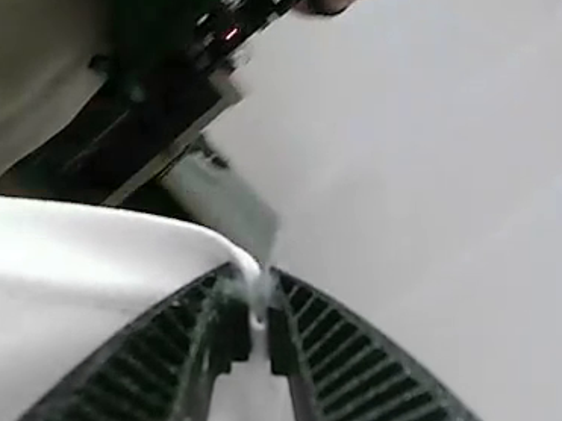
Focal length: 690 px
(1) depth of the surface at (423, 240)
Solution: 139.7 centimeters, roughly.
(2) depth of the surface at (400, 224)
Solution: 147.4 centimeters, roughly.
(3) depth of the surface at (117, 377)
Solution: 9.9 centimeters, roughly.
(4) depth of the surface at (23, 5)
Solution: 48.0 centimeters, roughly.
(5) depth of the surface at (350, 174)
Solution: 171.6 centimeters, roughly.
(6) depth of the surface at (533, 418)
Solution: 91.0 centimeters, roughly.
